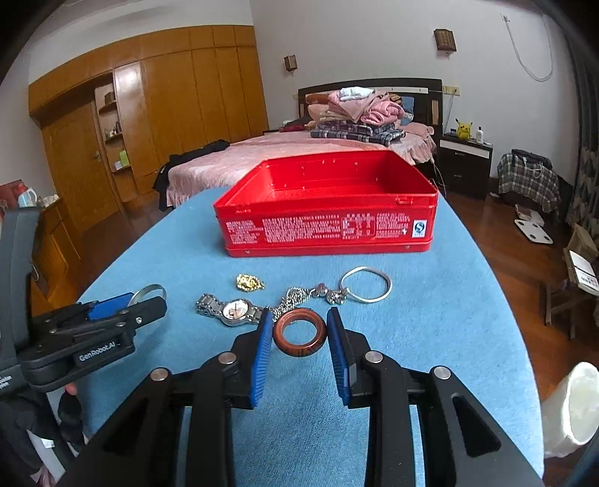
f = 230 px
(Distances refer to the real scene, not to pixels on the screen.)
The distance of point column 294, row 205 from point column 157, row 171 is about 322 centimeters.
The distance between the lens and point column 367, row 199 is 21 centimeters.
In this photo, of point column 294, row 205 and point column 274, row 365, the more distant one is point column 294, row 205.
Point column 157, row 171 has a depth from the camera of 255 centimeters.
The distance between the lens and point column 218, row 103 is 274 centimeters.
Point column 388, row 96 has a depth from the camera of 112 centimeters.
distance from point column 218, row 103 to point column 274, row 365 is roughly 369 centimeters
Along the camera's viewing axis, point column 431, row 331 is 15 centimeters out.
